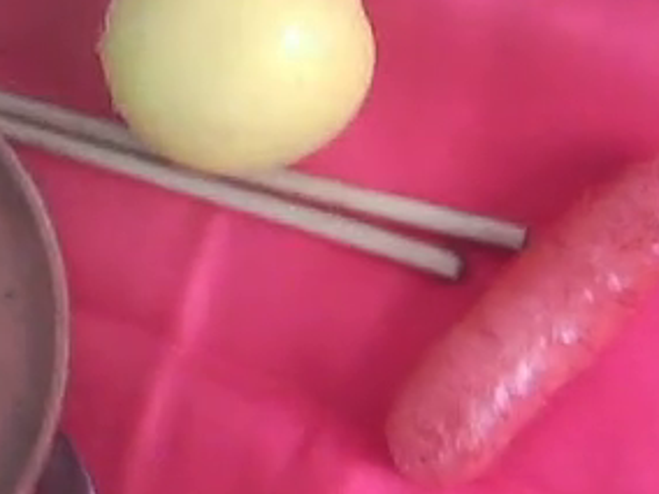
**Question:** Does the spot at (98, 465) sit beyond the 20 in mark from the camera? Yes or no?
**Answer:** No.

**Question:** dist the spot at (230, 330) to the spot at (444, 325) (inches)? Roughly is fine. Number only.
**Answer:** 2

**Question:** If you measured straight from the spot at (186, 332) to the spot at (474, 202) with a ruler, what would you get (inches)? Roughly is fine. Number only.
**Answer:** 3

